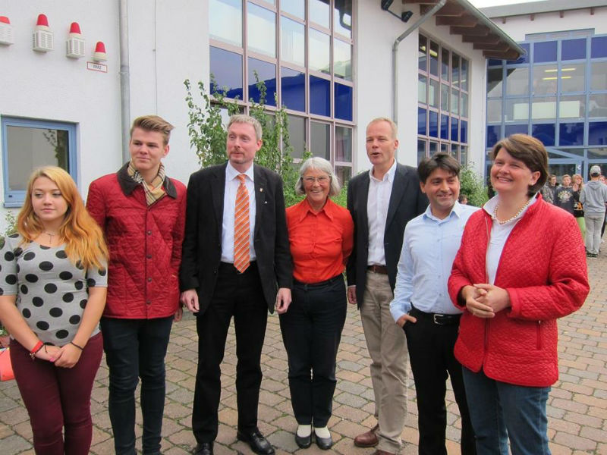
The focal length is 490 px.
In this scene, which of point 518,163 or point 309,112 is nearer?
point 518,163

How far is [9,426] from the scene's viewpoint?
3449mm

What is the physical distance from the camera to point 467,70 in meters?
18.2

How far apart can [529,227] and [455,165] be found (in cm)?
66

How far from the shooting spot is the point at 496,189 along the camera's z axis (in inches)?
87.4

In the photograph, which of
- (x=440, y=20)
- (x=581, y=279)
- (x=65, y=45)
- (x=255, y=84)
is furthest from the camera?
(x=440, y=20)

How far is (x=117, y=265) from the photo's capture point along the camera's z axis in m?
2.67

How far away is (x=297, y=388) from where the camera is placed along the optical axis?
323 centimetres

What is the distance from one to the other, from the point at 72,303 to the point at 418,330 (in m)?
1.79

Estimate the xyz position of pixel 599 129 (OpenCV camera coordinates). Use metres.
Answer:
(12.91, -4.29, 21.31)

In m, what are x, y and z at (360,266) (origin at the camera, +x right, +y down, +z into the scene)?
(0.37, 0.25, 3.16)

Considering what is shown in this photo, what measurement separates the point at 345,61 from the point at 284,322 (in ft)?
31.8

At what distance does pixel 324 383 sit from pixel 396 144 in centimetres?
164

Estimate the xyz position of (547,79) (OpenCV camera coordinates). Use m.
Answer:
(10.86, -6.61, 21.72)

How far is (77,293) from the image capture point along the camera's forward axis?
8.07 ft

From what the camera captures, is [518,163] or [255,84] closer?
[518,163]

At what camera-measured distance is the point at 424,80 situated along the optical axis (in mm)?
15016

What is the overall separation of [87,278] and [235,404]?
1.85 metres

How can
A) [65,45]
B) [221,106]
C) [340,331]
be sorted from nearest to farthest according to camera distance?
[340,331]
[65,45]
[221,106]

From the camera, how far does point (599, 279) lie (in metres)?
9.25

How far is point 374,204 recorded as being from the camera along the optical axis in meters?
3.18

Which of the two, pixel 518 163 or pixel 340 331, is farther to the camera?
pixel 340 331

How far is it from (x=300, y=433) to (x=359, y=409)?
2.34 feet
